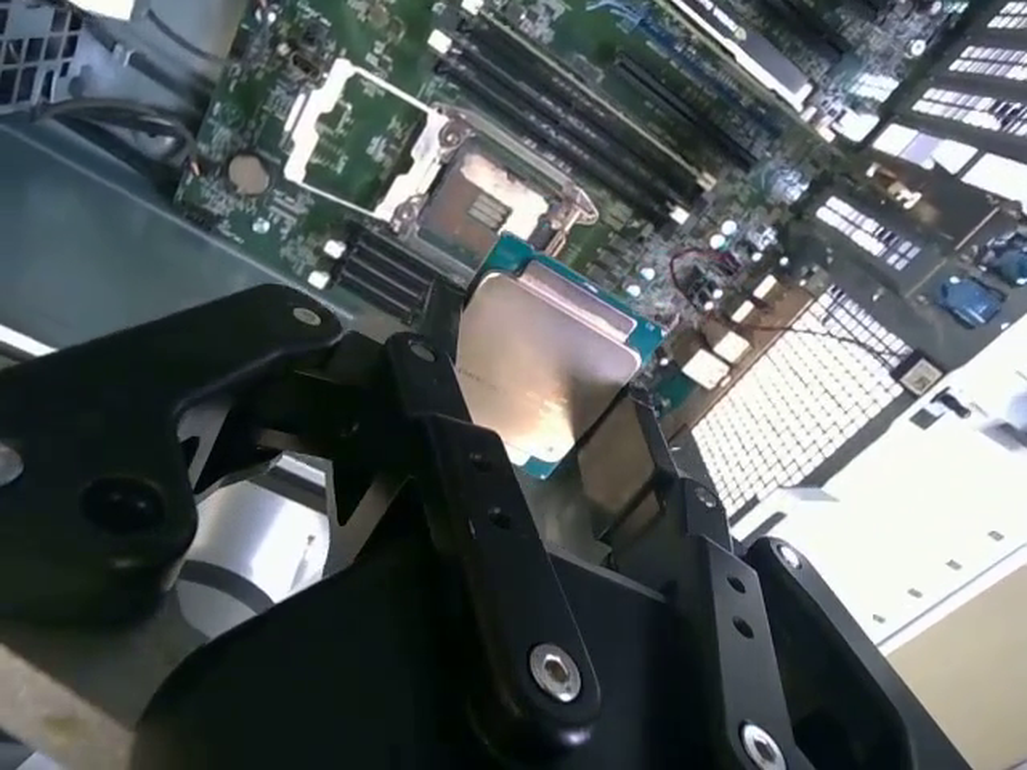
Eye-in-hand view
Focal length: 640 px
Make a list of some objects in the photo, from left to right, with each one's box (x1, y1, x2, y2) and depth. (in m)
- green computer motherboard: [178, 0, 836, 326], 0.320 m
- black memory slot: [438, 59, 668, 223], 0.319 m
- black memory slot: [465, 21, 703, 204], 0.301 m
- black memory slot: [615, 53, 757, 172], 0.303 m

